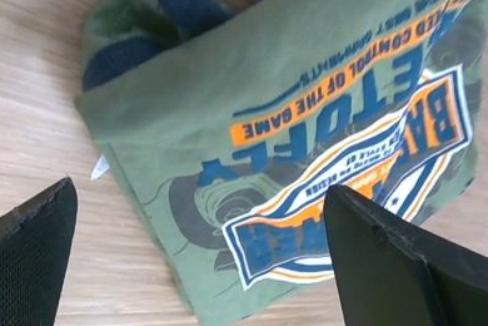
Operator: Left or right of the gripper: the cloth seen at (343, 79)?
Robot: right
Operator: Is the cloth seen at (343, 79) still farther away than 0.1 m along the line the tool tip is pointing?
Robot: no
